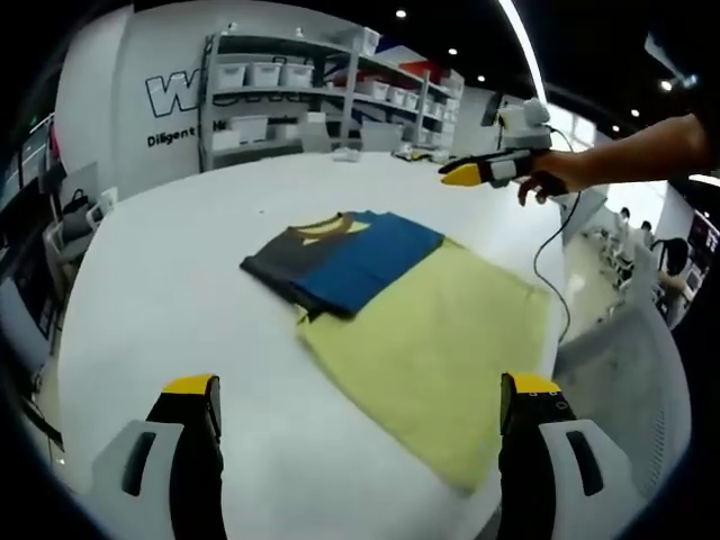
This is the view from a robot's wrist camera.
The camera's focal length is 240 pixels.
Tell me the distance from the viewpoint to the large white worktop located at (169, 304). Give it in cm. 23.4 cm
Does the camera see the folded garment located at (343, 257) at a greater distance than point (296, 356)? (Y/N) Y
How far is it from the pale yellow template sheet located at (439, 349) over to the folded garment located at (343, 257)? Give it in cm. 19.6 cm
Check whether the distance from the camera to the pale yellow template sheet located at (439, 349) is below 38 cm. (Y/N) Y
